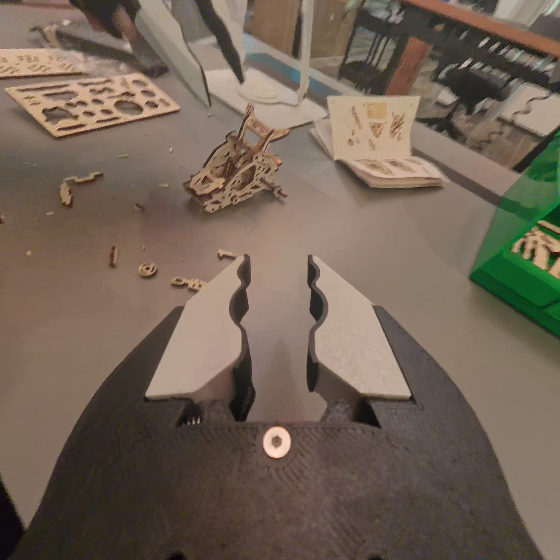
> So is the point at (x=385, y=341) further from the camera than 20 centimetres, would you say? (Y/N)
N.
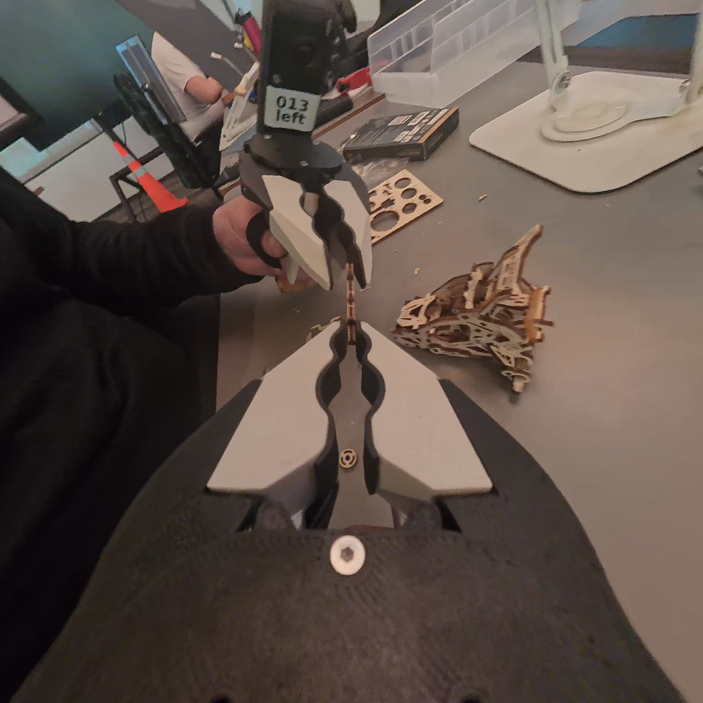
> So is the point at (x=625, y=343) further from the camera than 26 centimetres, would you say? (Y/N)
N.
